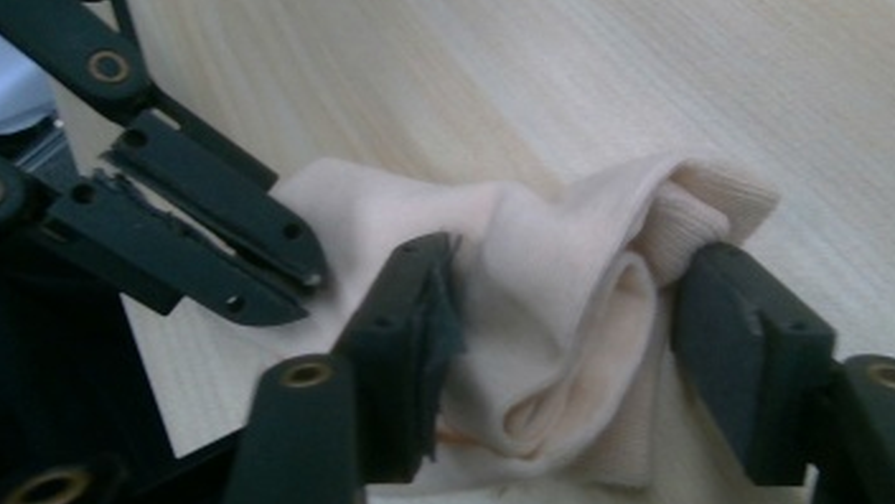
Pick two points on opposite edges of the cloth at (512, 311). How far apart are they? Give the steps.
Actual span ≈ 4.6 cm
Edge pixels: (511, 184), (515, 479)
Span in pixels = √((515 - 511)² + (479 - 184)²) = 295 px
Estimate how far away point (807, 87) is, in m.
0.12
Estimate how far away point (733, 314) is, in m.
0.07
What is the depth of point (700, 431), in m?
0.10
